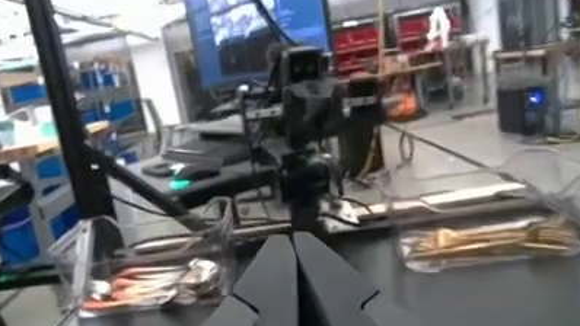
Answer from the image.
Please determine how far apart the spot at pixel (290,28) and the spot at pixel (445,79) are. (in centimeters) 434
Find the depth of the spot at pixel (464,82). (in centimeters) 544
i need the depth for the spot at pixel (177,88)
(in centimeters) 482
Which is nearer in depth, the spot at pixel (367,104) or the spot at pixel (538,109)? spot at pixel (367,104)
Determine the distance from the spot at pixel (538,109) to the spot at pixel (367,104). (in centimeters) 484
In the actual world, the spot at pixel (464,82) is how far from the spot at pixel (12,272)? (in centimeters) 530
